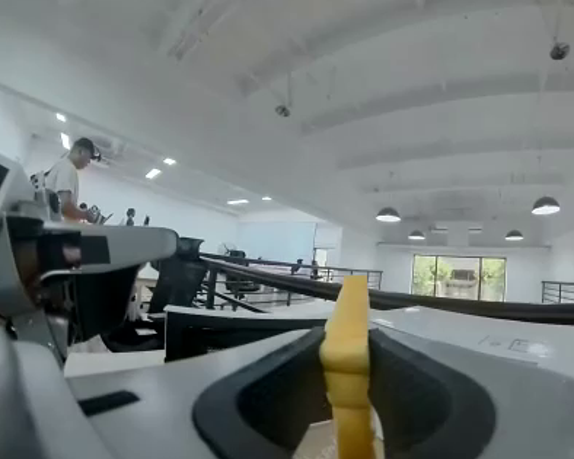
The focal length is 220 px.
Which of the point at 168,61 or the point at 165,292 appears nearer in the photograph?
the point at 165,292

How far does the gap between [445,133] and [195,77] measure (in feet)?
14.50

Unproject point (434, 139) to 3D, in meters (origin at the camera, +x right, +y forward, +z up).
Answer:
(2.802, 3.441, 1.807)

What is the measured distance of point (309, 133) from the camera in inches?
172.86

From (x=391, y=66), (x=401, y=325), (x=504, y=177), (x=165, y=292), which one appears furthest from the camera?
(x=504, y=177)

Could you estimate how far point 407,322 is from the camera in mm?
384

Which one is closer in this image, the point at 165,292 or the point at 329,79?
the point at 165,292

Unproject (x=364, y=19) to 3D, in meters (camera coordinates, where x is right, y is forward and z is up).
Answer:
(0.725, 1.793, 2.390)

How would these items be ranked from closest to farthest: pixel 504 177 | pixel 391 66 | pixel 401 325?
pixel 401 325 → pixel 391 66 → pixel 504 177

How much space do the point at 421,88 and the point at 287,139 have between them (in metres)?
2.91

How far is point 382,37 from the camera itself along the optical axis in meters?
1.86

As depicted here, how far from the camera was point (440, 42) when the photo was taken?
1.71m

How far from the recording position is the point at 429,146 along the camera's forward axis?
12.289ft

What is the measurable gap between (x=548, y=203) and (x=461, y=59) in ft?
9.64

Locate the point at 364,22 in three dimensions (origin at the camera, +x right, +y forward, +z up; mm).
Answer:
(737, 1829, 2383)

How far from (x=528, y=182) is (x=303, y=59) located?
208.32 inches

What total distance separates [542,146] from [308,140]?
492.9cm

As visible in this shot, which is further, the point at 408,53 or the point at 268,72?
the point at 268,72

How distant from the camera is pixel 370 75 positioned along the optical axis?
8.651 feet

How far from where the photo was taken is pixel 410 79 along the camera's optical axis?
2460mm

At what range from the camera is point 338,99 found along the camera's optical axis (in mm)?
3349

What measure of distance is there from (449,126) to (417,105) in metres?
0.87

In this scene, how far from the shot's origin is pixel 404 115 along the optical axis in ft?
10.37
